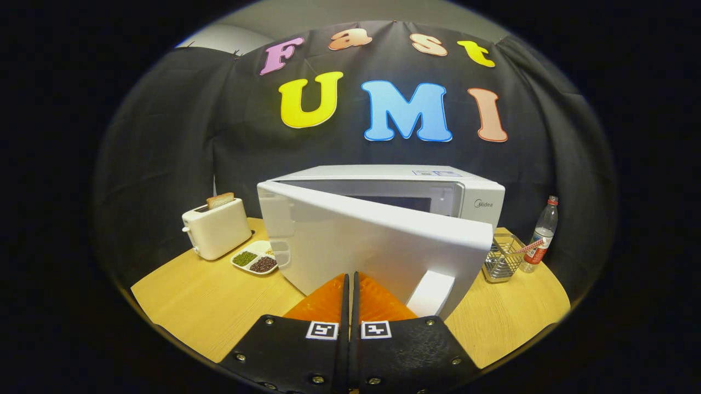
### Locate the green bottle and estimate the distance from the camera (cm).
I don't see a green bottle.

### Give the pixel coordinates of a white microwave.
(477, 200)

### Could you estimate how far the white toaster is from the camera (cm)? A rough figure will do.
About 41 cm

